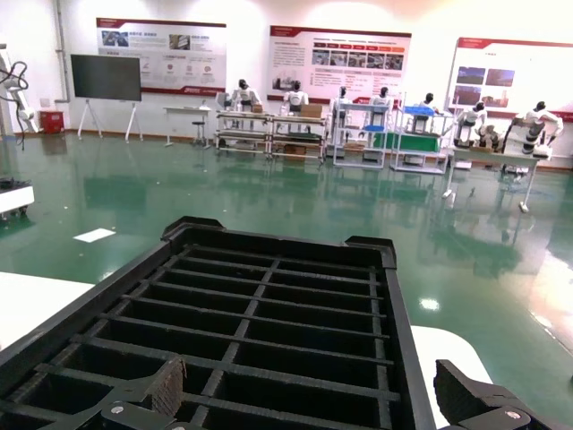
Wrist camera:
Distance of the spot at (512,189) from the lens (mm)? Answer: 5071
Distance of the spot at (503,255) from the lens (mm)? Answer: 2836
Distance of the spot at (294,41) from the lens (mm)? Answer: 6051
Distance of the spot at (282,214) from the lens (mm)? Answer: 3404
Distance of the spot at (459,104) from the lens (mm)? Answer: 5726
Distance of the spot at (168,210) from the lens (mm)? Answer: 3293
